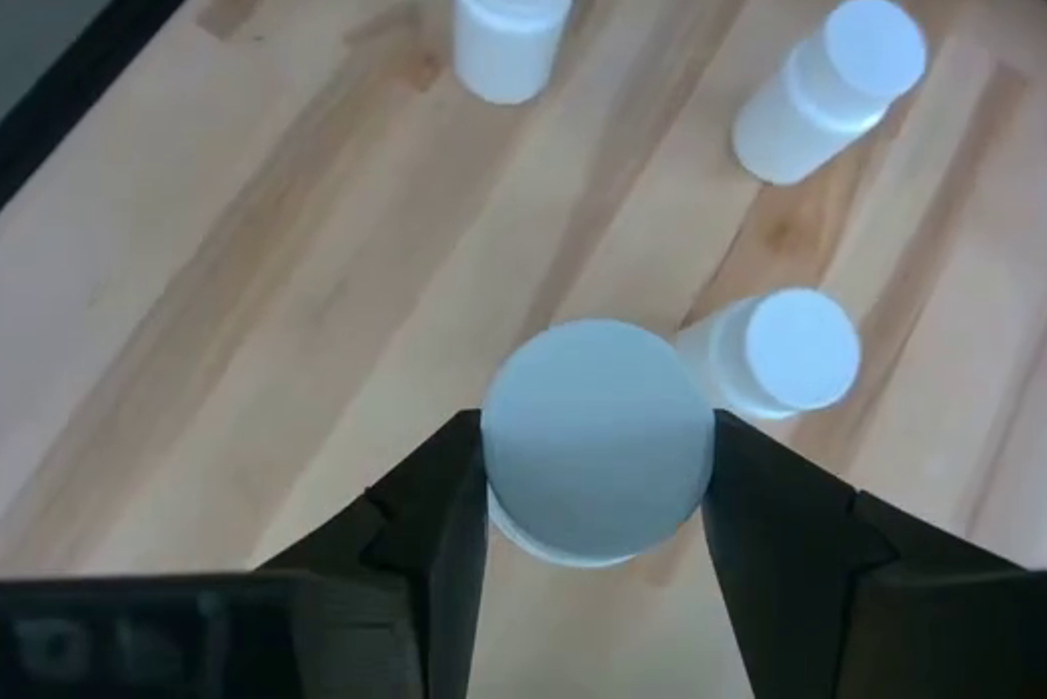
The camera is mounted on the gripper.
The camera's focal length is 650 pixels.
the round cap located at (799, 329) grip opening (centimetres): 3
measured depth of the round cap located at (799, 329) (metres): 0.19
